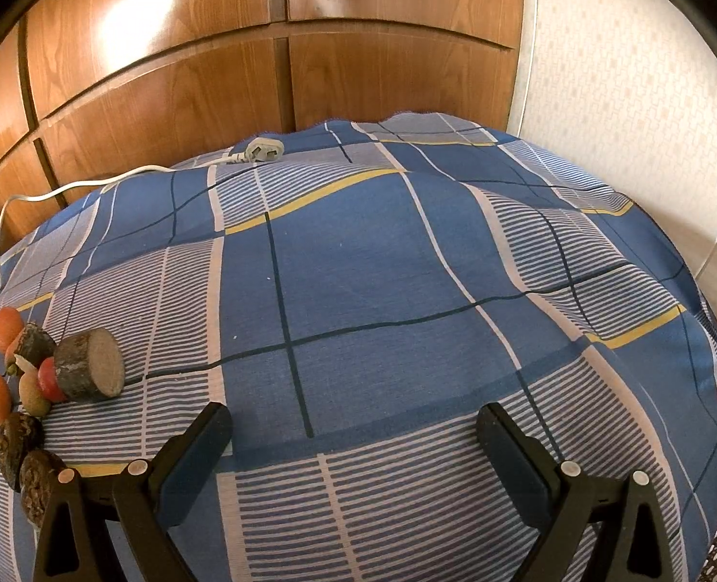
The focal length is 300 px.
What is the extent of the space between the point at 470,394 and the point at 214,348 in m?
0.115

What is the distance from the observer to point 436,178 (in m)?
0.180

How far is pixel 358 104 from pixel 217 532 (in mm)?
454

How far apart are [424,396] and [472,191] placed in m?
0.129

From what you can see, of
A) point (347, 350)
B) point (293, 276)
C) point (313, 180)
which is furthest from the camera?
point (313, 180)

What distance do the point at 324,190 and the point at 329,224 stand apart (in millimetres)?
25

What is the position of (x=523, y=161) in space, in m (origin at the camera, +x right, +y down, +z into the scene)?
(0.203, -0.165, 0.302)

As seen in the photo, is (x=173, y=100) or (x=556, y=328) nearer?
(x=556, y=328)

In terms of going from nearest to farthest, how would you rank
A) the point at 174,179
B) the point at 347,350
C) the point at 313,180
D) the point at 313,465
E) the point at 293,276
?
1. the point at 313,465
2. the point at 347,350
3. the point at 293,276
4. the point at 313,180
5. the point at 174,179

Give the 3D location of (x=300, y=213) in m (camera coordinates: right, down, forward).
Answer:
(-0.037, -0.051, 0.187)

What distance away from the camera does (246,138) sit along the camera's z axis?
344mm

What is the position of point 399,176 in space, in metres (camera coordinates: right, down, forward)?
(0.026, -0.073, 0.178)

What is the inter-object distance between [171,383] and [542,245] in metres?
0.213

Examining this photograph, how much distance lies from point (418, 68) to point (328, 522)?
488mm

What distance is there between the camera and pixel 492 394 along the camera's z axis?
0.109 meters

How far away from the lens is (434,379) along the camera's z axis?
115 mm

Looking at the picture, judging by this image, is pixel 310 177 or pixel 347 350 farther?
pixel 310 177

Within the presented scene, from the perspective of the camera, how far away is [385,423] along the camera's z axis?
0.336 feet

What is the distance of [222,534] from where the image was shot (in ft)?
0.223

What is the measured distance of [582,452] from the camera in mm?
83

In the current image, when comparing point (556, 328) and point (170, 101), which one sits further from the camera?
point (170, 101)

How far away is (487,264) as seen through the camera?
163mm

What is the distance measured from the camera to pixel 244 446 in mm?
93
